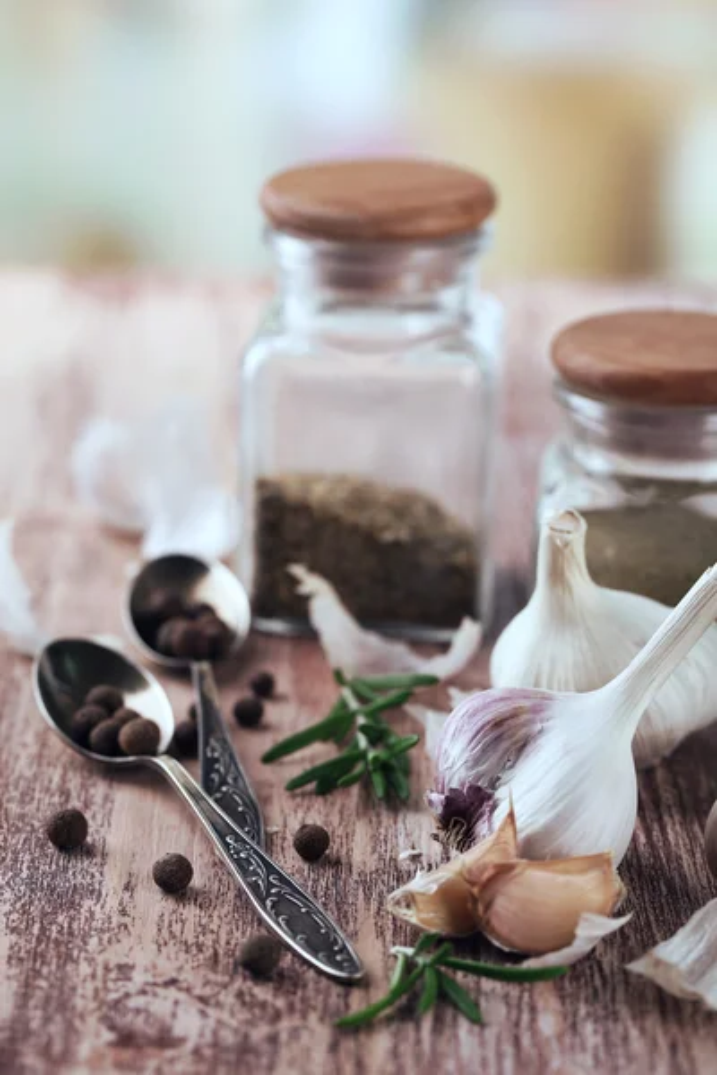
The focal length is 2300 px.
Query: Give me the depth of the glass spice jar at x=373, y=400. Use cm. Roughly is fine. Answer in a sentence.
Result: That's 54 cm.
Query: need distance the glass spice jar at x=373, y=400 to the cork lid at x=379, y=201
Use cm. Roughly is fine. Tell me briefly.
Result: 5 cm
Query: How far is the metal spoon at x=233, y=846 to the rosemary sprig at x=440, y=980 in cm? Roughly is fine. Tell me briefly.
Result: About 5 cm, straight-line.
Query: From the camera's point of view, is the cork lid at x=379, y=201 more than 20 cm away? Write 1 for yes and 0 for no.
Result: 1
